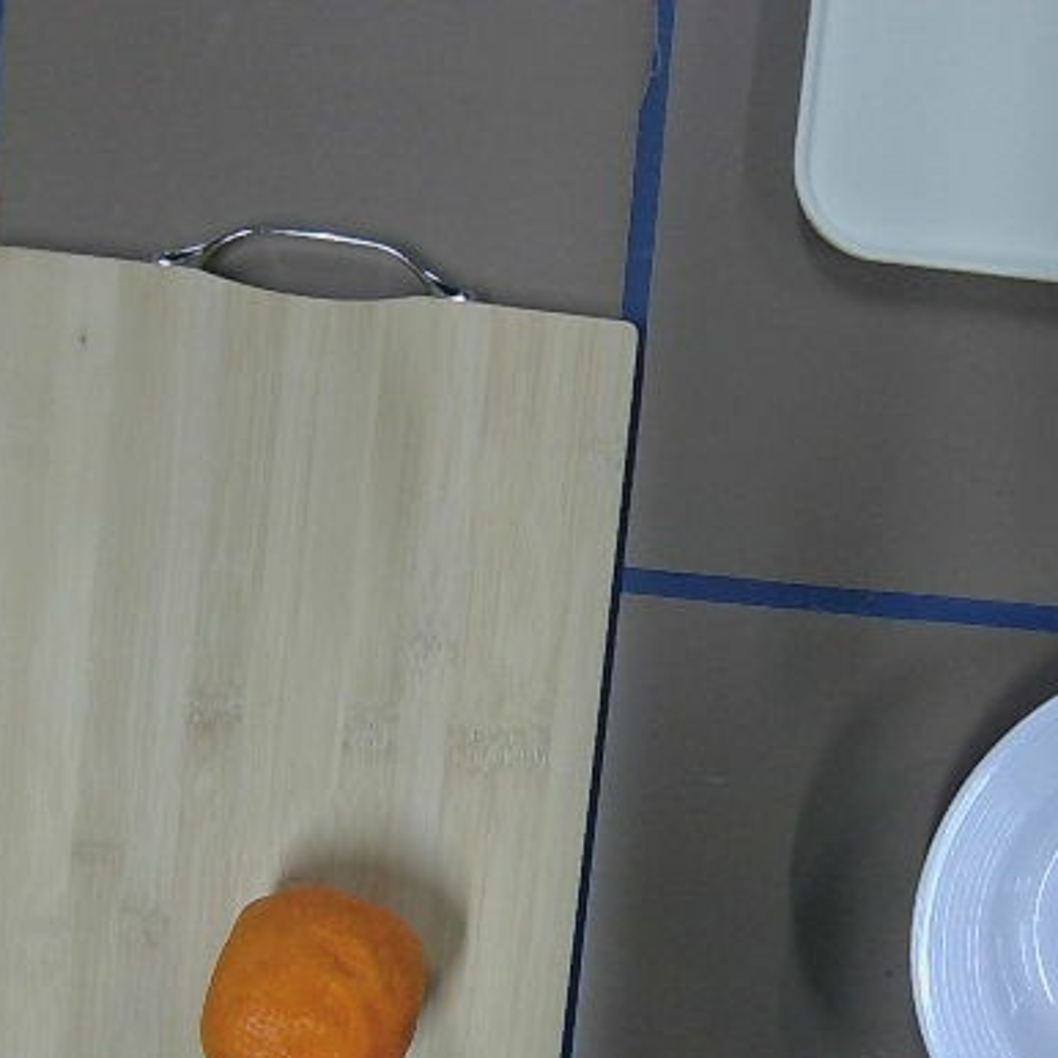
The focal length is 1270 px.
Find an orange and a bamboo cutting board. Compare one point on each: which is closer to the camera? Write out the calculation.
Orange: at (322, 971), depth ≈ 42.5 cm
Bamboo cutting board: at (272, 629), depth ≈ 47.2 cm
Compare the depths: 42.5 < 47.2
Closer: orange
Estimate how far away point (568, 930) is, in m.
0.49
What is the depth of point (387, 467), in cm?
46.8
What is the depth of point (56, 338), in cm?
45.9
